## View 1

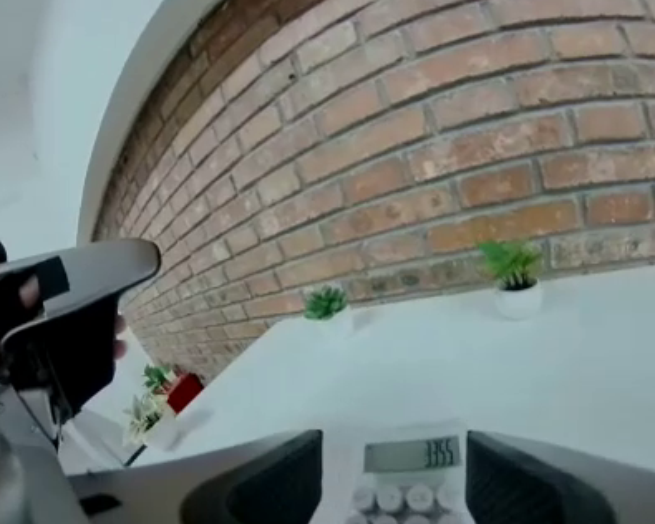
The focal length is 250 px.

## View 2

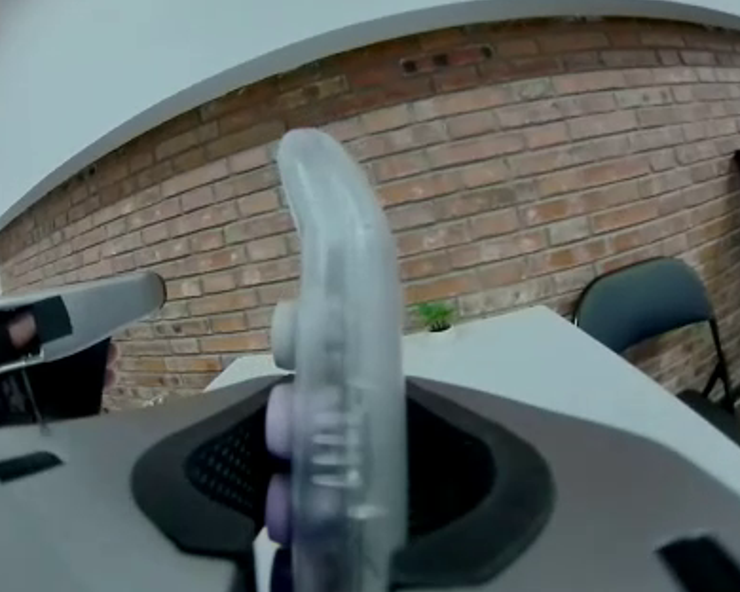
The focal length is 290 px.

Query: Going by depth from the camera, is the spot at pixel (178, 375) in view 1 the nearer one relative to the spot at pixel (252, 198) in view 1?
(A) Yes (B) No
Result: B
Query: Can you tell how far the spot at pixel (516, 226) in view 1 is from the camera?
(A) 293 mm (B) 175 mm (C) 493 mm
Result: A
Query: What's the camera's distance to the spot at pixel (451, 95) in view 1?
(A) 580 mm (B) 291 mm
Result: B
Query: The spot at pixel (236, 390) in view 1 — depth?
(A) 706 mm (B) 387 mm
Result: B
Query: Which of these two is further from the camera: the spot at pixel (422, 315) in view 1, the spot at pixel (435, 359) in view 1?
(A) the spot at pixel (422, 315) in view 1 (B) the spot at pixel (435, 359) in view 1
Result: A
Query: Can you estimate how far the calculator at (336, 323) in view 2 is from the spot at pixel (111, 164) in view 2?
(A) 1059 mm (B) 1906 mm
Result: A
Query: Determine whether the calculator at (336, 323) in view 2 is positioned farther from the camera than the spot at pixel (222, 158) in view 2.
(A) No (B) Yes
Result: A
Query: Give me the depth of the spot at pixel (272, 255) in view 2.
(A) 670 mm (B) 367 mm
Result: A
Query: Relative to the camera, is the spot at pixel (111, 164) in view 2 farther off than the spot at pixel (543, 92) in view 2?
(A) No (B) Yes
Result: B
